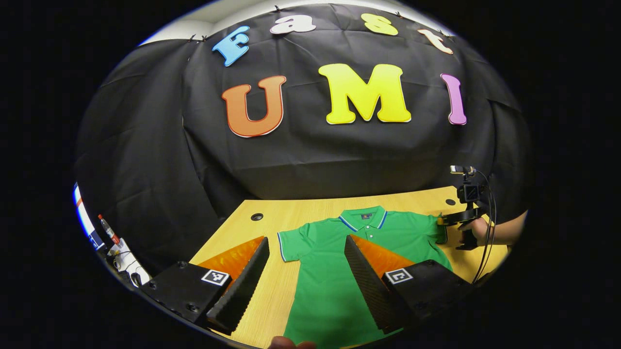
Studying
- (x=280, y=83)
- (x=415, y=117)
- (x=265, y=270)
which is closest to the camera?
(x=265, y=270)

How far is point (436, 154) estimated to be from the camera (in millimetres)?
484

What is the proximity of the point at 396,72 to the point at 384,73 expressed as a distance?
56 mm

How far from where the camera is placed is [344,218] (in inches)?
19.25

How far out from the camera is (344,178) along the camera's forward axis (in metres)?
0.61

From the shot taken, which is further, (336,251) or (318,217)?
(318,217)

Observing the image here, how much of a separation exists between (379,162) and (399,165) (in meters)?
0.09

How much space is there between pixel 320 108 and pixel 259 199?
1.734ft

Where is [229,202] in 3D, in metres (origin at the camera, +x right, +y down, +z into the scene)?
(-0.414, 0.148, 0.717)

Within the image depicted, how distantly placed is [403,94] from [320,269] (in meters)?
0.71

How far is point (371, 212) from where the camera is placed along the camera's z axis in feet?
1.63

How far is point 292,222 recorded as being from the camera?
515 millimetres

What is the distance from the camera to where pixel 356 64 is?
0.43 metres

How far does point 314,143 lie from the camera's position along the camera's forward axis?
58.3cm

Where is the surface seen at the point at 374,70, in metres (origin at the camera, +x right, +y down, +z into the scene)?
(0.250, -0.467, 0.422)

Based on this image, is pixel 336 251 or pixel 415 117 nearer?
pixel 336 251

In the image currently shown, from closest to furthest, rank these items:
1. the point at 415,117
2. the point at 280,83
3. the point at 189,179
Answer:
the point at 415,117 < the point at 280,83 < the point at 189,179

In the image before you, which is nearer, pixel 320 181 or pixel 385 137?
pixel 385 137

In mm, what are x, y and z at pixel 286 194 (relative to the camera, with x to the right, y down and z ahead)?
(-100, 88, 678)

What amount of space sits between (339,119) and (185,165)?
0.72 m

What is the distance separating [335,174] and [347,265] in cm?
39.5

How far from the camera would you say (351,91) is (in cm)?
47.7

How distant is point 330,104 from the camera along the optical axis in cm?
52.0
